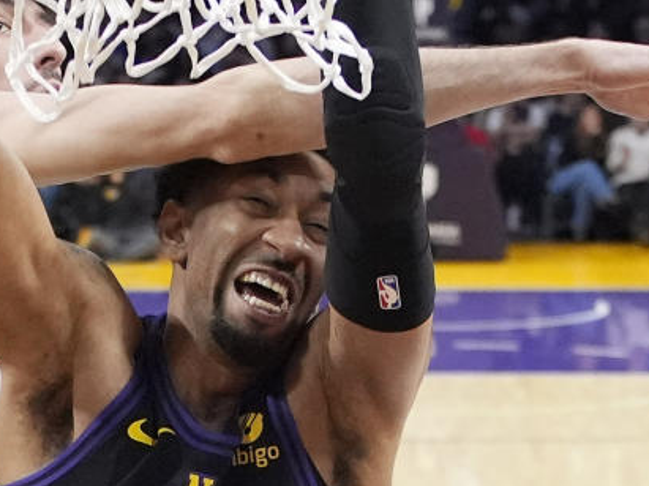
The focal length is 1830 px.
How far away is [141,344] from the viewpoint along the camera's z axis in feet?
9.19

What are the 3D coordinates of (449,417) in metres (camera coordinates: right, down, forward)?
(0.70, 0.98, 10.36)

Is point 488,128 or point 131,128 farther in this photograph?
point 488,128

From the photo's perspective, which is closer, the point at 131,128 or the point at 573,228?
the point at 131,128

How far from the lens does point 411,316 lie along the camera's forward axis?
2.60 meters

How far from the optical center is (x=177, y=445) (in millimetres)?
2719

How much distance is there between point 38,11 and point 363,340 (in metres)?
0.79

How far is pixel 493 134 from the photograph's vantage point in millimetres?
16663

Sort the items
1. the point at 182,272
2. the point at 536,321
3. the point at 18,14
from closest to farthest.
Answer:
the point at 18,14 < the point at 182,272 < the point at 536,321

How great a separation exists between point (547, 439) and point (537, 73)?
23.9 feet

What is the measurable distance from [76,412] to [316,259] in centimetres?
43

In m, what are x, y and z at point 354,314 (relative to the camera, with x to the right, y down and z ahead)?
(0.04, 0.10, 2.59)

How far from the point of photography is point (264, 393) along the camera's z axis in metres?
2.78

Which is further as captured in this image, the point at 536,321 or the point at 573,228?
the point at 573,228

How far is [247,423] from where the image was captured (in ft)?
9.01

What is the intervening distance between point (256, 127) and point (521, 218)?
47.2 feet

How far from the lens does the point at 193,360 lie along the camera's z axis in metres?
2.79

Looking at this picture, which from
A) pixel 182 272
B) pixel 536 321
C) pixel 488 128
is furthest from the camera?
pixel 488 128

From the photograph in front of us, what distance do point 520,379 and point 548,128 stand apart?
18.9 feet

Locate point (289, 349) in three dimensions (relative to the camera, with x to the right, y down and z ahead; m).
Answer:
(-0.05, 0.16, 2.82)

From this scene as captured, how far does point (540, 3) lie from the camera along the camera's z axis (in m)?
19.1

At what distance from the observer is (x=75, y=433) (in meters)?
2.69

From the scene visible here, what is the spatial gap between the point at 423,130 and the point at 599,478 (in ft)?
22.4
